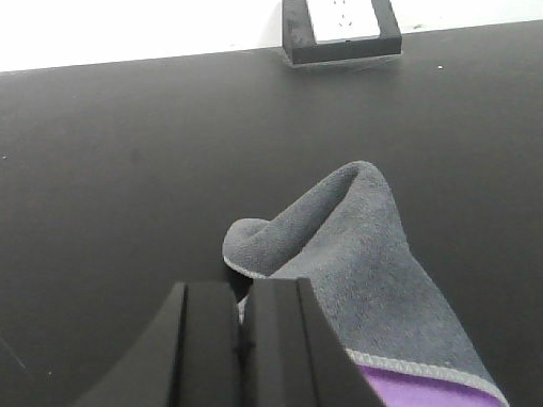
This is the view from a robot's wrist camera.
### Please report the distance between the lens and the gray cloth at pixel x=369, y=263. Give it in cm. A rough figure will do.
28 cm

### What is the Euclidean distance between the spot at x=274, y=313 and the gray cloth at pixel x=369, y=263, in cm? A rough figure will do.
18 cm

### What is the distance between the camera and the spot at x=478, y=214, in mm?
403 mm

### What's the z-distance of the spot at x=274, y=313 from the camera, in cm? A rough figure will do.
10 cm

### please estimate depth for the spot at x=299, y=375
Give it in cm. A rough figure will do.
8 cm

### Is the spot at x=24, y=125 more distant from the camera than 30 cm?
yes

